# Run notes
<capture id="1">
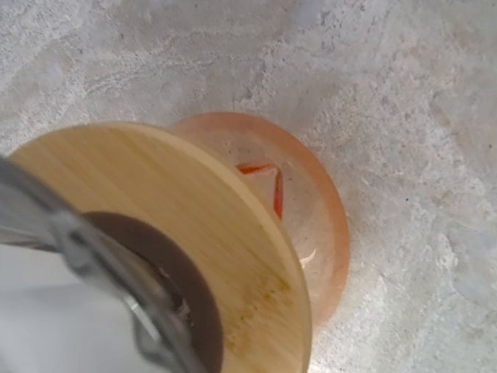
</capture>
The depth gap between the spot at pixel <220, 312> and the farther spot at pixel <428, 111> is 7.3 cm.
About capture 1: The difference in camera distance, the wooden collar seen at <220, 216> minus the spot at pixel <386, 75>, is -7.9 cm.
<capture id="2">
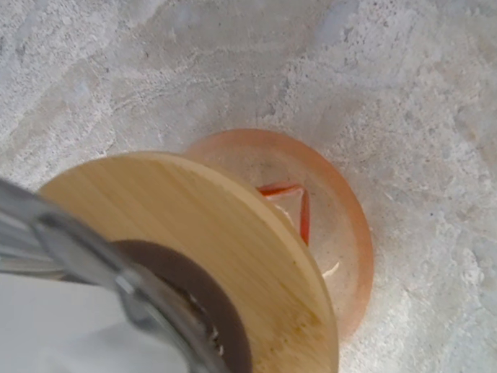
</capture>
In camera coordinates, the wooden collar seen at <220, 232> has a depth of 11.8 cm.
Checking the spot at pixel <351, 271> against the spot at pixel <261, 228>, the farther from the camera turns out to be the spot at pixel <351, 271>.
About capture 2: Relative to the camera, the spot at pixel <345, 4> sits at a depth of 19.6 cm.
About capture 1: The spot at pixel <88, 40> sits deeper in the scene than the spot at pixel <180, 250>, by 11.0 cm.
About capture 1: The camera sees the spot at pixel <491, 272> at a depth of 19.2 cm.
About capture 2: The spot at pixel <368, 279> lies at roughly 19.4 cm from the camera.
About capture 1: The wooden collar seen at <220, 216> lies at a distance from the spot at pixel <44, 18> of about 16.3 cm.
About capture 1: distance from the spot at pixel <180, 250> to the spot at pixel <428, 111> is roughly 12.2 cm
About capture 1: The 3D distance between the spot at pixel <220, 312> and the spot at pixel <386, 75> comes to 12.0 cm.
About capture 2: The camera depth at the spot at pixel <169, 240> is 12.1 cm.
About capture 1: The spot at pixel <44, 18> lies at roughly 23.2 cm from the camera.
